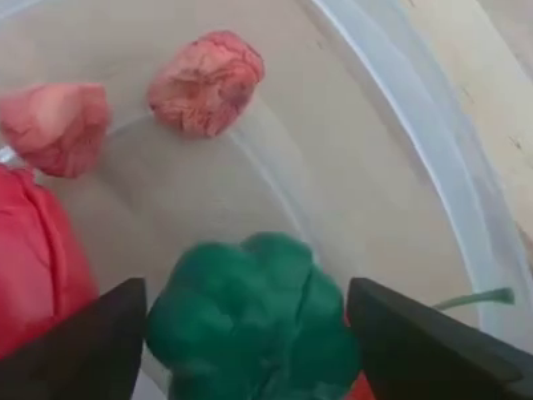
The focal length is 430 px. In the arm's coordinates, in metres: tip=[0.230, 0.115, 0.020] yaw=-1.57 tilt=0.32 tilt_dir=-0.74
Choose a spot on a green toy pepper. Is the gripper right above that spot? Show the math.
Green toy pepper: pixel (250, 339)
Spot straight below the gripper: (253, 290)
Offset right in the image ≈ -0.004 m
Offset up in the image ≈ -0.009 m
Image right, in the arm's axes = (cos(yaw), sin(yaw)) = (cos(-1.57), sin(-1.57)) = (0.001, -1.000)
Image up, in the arm's axes = (-sin(yaw), cos(yaw)) = (1.000, 0.001)
Move = offset right * image right + offset up * image up = -0.004 * (0.001, -1.000) + (-0.009) * (1.000, 0.001) = (-0.009, 0.004) m
Goal = tip + move = (0.230, 0.115) + (-0.009, 0.004) = (0.221, 0.119) m
Distance to move = sqrt((-0.009)^2 + 0.004^2) = 0.010 m
Lined up (within 0.02 m)? 0.010 < 0.02, so yes
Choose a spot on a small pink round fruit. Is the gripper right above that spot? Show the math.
Small pink round fruit: pixel (204, 84)
Spot straight below the gripper: (253, 290)
Offset right in the image ≈ -0.012 m
Offset up in the image ≈ 0.051 m
Image right, in the arm's axes = (cos(yaw), sin(yaw)) = (cos(-1.57), sin(-1.57)) = (0.001, -1.000)
Image up, in the arm's axes = (-sin(yaw), cos(yaw)) = (1.000, 0.001)
Move = offset right * image right + offset up * image up = -0.012 * (0.001, -1.000) + 0.051 * (1.000, 0.001) = (0.051, 0.012) m
Goal = tip + move = (0.230, 0.115) + (0.051, 0.012) = (0.281, 0.127) m
Distance to move = sqrt(0.051^2 + 0.012^2) = 0.052 m
Lined up (within 0.02 m)? 0.052 >= 0.02, so no
